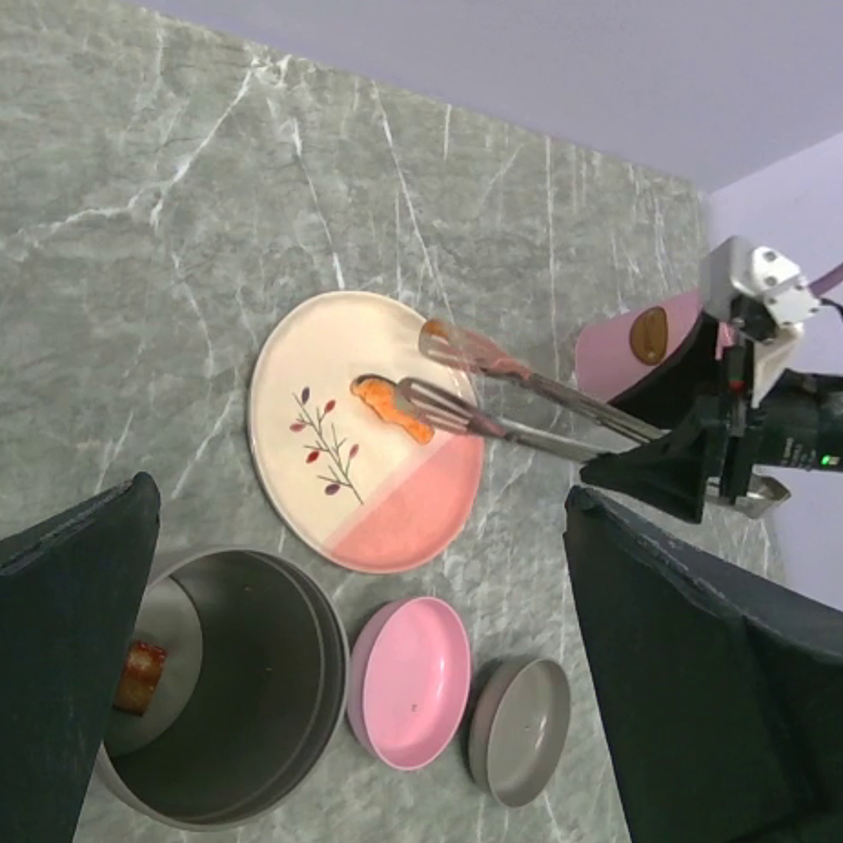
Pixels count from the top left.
Q: From the fingertips, how far forward (along the gripper axis) is the pink-and-cream plate at (375, 499)? Use a full sentence.
A: In the gripper's forward direction, the gap from the tips to the pink-and-cream plate at (375, 499) measures 20 centimeters.
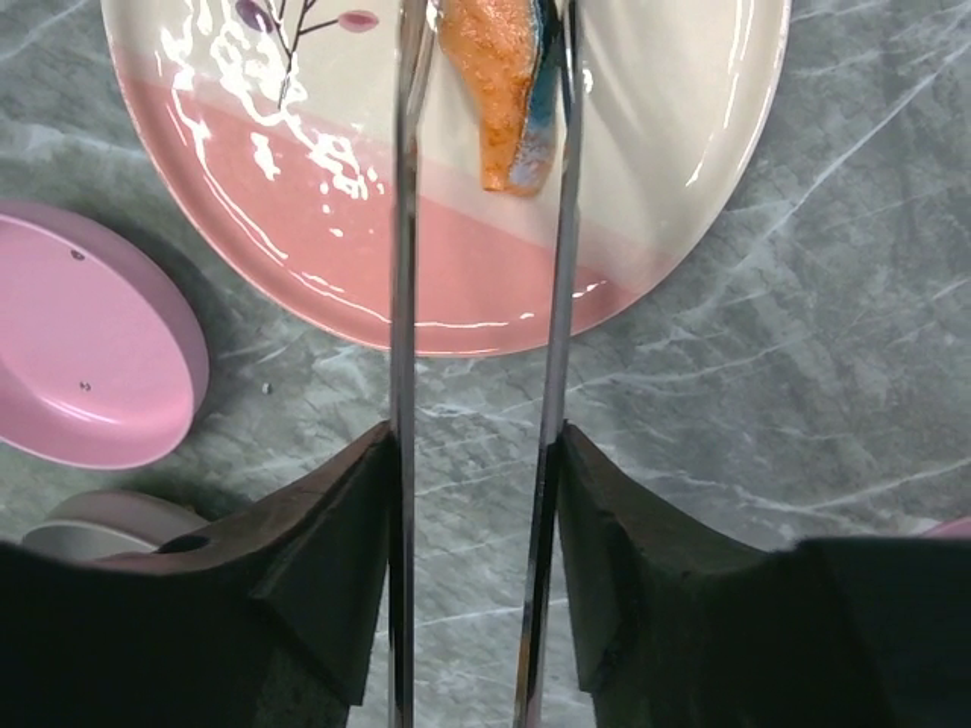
Q: From the fingertips, how far forward (along the gripper axis) is the plate at (102, 345)? Use a full sentence.
A: In the gripper's forward direction, the gap from the tips to the plate at (102, 345) measures 8 centimeters.
